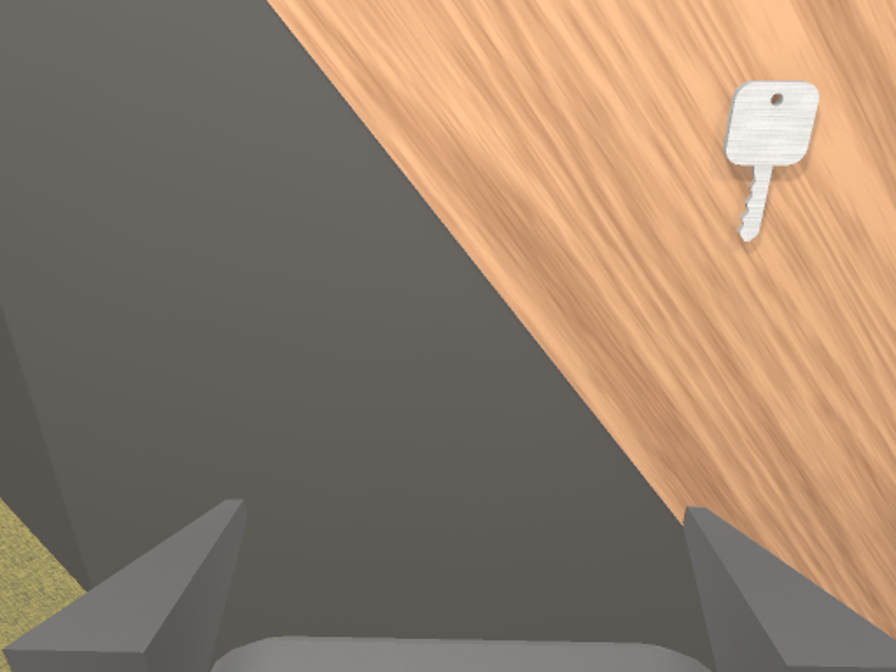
Q: Lining up with the key at (767, 135) — what's the left/right and up/down move for the gripper? Reply in plain English.
A: Pointing the fingers straight at the key at (767, 135) calls for a shift of 10.0 centimeters right and 4.4 centimeters up.
Q: Lining up with the spot at pixel (622, 557) — what's the left/right and up/down move for the gripper? Reply in plain English.
A: Pointing the fingers straight at the spot at pixel (622, 557) calls for a shift of 7.5 centimeters right and 15.3 centimeters down.
Q: Lining up with the spot at pixel (835, 217) — what's the left/right and up/down move for the gripper? Reply in plain English.
A: Pointing the fingers straight at the spot at pixel (835, 217) calls for a shift of 13.2 centimeters right and 1.4 centimeters up.
Q: Lining up with the spot at pixel (207, 41) — what's the left/right and up/down move for the gripper? Reply in plain English.
A: Pointing the fingers straight at the spot at pixel (207, 41) calls for a shift of 8.6 centimeters left and 7.2 centimeters up.
